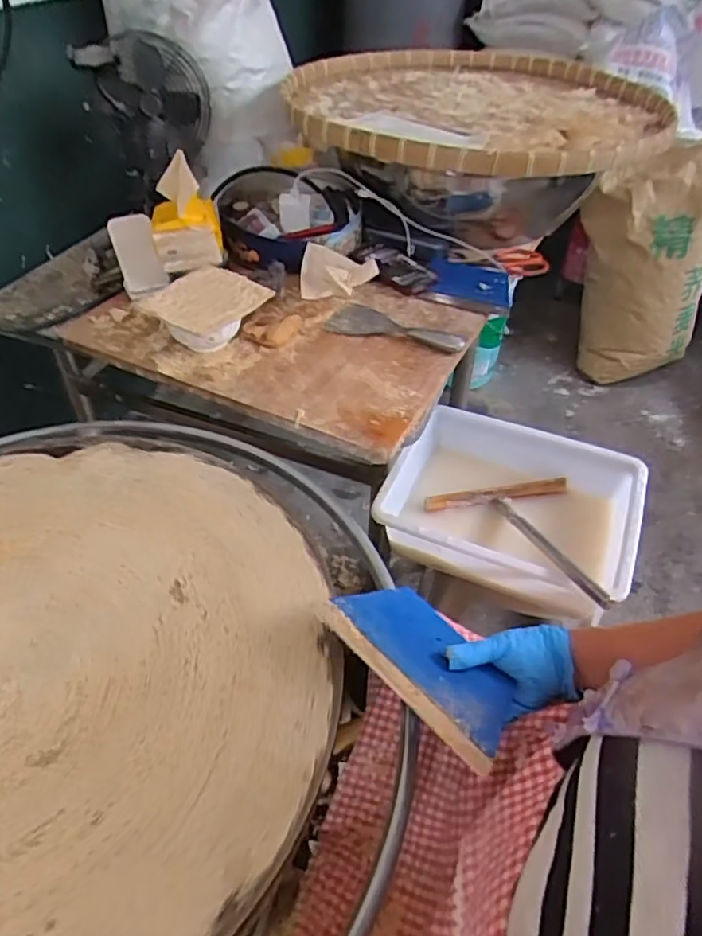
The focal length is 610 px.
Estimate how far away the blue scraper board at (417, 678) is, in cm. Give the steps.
Opposite edges: (331, 599), (493, 760)
Physical size ≈ 20.6 cm
Apparent size = sqrt((493 - 331)^2 + (760 - 599)^2) = 228 px
Depth = focal length * physical size / apparent size = 610 * 20.6 / 228 = 55.1 cm
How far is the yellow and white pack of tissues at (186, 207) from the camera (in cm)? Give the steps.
Opposite edges: (176, 151), (201, 268)
Physical size ≈ 19.5 cm
Apparent size = sqrt((201 - 176)^2 + (268 - 151)^2) = 120 px
Depth = focal length * physical size / apparent size = 610 * 19.5 / 120 = 99.1 cm
